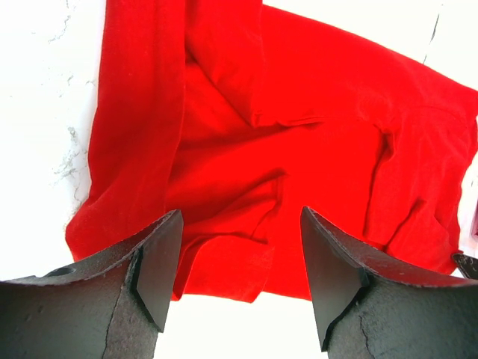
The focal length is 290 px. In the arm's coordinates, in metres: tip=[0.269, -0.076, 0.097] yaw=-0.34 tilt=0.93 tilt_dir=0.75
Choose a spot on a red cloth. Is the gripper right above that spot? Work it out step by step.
Red cloth: pixel (281, 112)
Where the gripper would land: (184, 198)
Error right in the picture ≈ 0.090 m
Error up in the picture ≈ 0.069 m
Picture right, in the arm's axes = (cos(yaw), sin(yaw)) = (cos(-0.34), sin(-0.34)) = (0.943, -0.333)
Picture up, in the arm's axes = (-sin(yaw), cos(yaw)) = (0.333, 0.943)
Move = error right × picture right + error up × picture up = 0.090 × (0.943, -0.333) + 0.069 × (0.333, 0.943) = (0.108, 0.035) m
Target = tip + move = (0.269, -0.076) + (0.108, 0.035) = (0.377, -0.041) m
Length of the move = √(0.108² + 0.035²) = 0.114 m
Lined up (within 0.02 m)? 0.114 ≥ 0.02, so no
